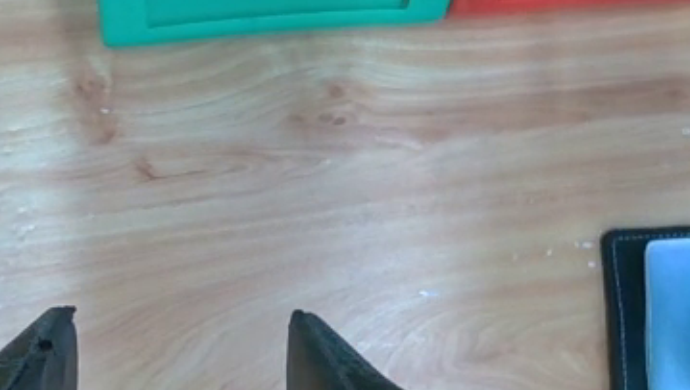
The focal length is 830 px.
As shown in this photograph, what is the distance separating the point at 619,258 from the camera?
34.7cm

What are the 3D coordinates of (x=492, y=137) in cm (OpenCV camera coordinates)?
(5.5, -2.2, 34.1)

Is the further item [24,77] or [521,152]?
[521,152]

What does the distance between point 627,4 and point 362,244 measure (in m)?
0.146

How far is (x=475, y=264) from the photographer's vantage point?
1.101 ft

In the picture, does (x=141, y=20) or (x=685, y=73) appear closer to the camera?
(x=141, y=20)

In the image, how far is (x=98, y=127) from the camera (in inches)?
11.66

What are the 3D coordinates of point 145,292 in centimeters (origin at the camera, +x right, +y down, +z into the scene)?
(-7.4, 3.6, 29.8)

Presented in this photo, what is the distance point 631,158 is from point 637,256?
39 mm

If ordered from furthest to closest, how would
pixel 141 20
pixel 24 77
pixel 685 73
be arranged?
pixel 685 73, pixel 24 77, pixel 141 20

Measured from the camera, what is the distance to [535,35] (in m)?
0.348

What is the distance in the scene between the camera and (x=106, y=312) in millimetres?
293

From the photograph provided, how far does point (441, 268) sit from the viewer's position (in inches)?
13.05

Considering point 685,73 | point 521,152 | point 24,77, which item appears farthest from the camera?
point 685,73

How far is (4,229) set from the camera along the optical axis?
11.19 inches

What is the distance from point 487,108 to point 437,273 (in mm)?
67

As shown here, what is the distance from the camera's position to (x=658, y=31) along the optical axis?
363 mm

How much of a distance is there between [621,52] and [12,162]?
243mm

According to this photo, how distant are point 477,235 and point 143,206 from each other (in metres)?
0.130

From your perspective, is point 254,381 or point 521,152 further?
point 521,152

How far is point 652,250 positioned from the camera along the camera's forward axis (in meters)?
0.349

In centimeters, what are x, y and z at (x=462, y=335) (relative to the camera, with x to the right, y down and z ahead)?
(4.3, 5.4, 33.2)

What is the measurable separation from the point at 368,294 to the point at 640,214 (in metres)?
0.117
